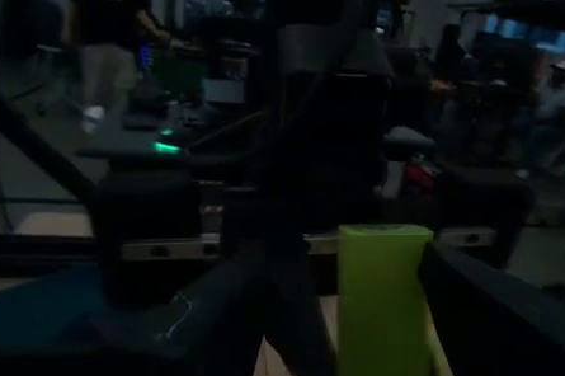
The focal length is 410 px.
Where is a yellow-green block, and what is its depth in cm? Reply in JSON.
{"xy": [384, 318], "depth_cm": 10.6}
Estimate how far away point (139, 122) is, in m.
0.985
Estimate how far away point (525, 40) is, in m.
4.321
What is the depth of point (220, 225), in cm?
15.7
